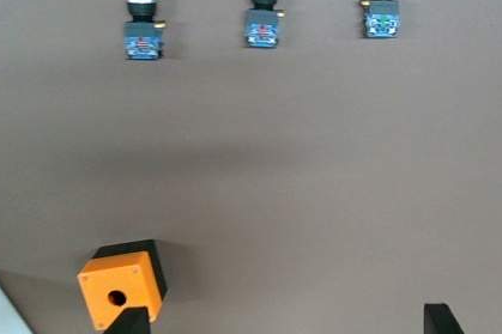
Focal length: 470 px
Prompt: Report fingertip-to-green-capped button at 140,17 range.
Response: about 16.5 inches

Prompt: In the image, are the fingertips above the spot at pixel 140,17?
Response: no

